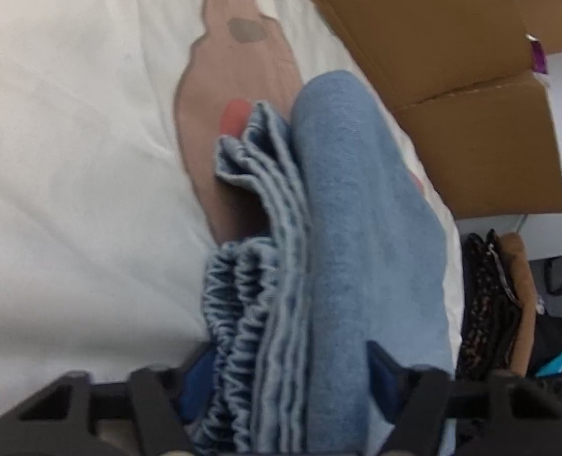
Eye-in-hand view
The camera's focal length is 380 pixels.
Checking: how far is the spot at [38, 62] from my camera right now in inches?
Answer: 4.5 inches
What's the straight distance from the spot at [406, 50] over to the spot at [374, 386] in inches?
Answer: 16.4 inches
In this photo, does the spot at [522, 249] lie less than 10 inches from the point the shot was taken from? (Y/N)
Answer: N
How far is the spot at [374, 386] from me, looking through this camera in inches?
Answer: 4.2 inches
Estimate how far from the lens the spot at [480, 117] is. Measure in inches.
Answer: 16.3 inches
